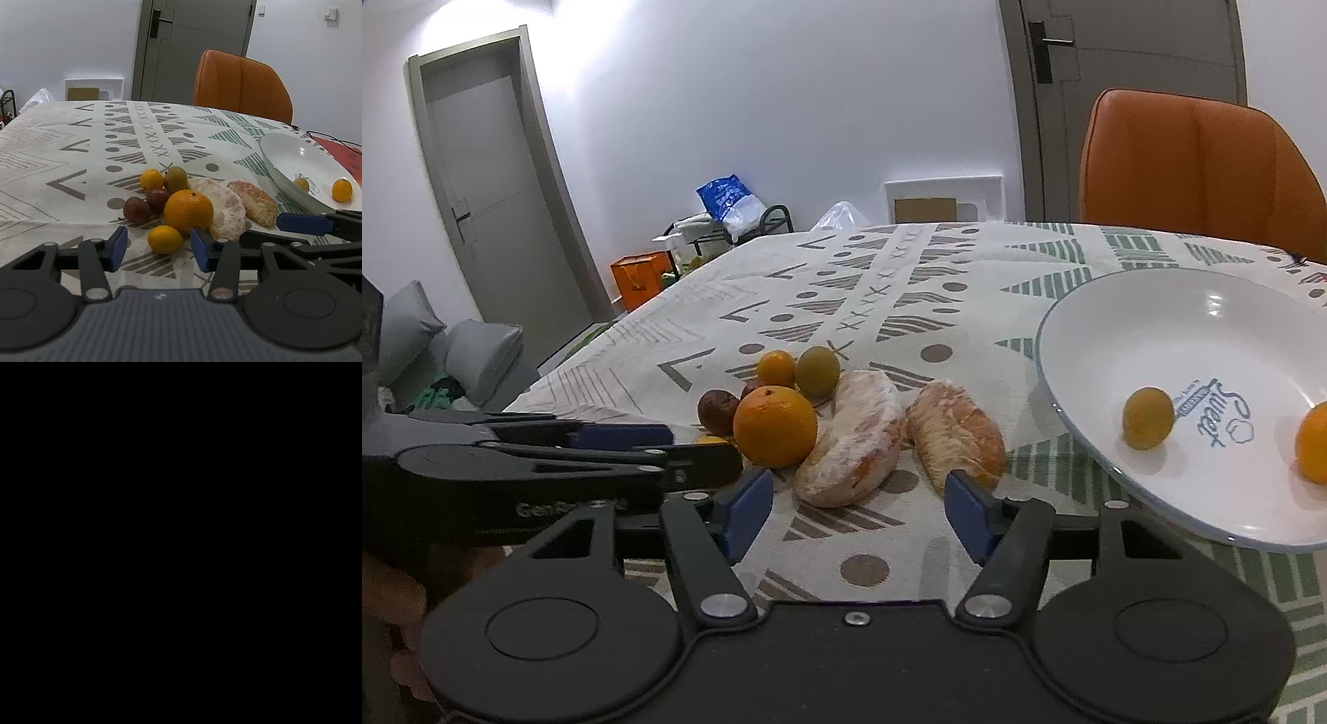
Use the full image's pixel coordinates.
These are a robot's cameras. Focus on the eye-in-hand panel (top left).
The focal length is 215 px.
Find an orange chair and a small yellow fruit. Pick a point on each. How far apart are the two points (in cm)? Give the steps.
Orange chair: at (243, 86), depth ≈ 73.5 cm
Small yellow fruit: at (165, 239), depth ≈ 15.9 cm
Offset in the image plane ≈ 52.1 cm
Depth offset = 73.5 - 15.9 = 57.6 cm
Total distance = √(offset in the image plane² + depth offset²) = √(52.1² + 57.6²) = 77.7 cm
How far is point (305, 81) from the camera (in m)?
0.918
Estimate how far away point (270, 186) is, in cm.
26.1
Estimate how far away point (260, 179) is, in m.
0.269
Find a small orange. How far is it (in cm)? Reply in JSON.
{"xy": [342, 189], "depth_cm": 23.9}
